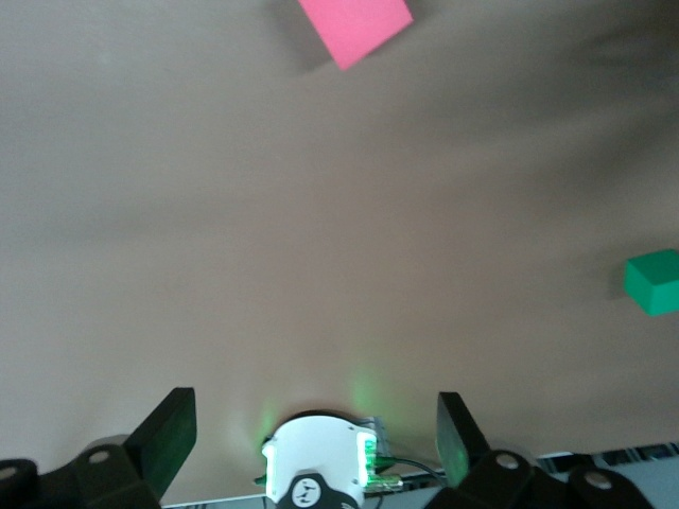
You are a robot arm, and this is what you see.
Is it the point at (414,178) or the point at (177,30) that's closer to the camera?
point at (177,30)
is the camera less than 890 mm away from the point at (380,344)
yes
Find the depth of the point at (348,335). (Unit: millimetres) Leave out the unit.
543
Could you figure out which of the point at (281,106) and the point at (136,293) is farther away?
point at (136,293)
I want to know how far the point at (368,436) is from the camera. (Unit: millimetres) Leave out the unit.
658
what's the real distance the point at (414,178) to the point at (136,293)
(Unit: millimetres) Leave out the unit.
349
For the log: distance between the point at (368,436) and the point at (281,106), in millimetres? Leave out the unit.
521
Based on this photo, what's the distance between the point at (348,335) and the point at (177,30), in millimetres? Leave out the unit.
384
